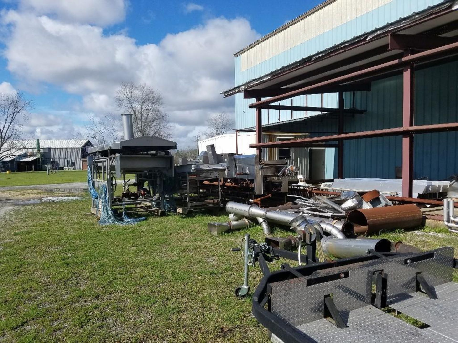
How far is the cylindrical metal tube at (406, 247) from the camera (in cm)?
367.8
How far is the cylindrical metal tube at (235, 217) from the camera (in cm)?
814.8
